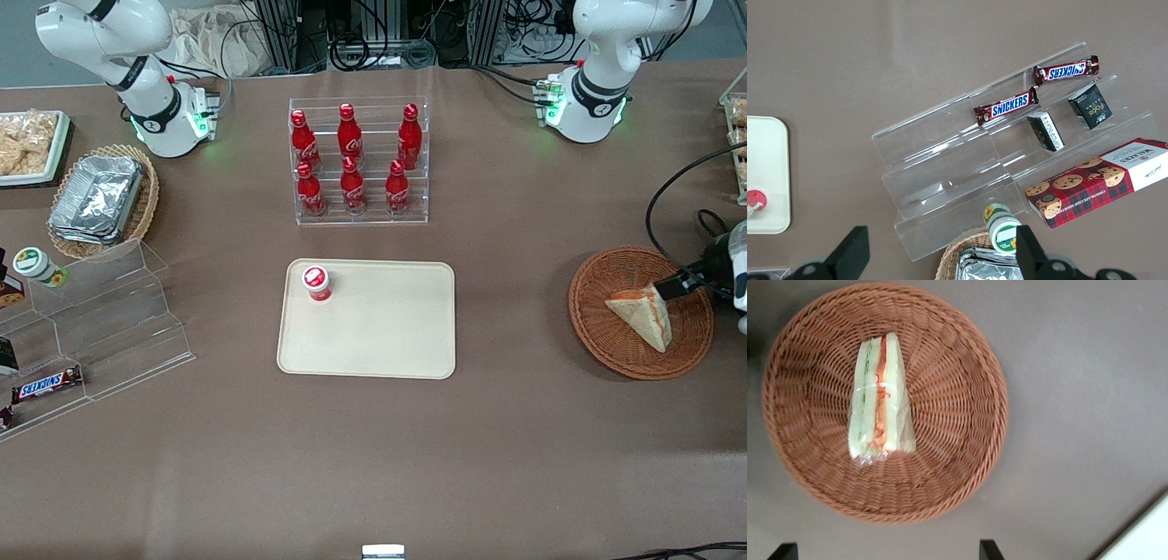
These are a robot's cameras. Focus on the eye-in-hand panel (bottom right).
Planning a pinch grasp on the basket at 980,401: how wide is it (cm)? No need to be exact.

29

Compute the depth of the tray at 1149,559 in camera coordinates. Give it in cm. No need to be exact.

46

